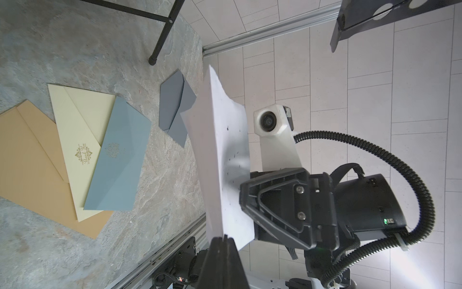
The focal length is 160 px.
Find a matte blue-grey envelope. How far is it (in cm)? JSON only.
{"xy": [111, 195], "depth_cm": 33.8}
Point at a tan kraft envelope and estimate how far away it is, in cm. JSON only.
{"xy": [34, 182], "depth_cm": 23.9}
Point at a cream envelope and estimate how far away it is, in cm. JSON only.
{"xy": [82, 108], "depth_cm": 29.5}
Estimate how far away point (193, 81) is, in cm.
63.4
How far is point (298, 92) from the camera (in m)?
0.643
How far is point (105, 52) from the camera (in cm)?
33.2
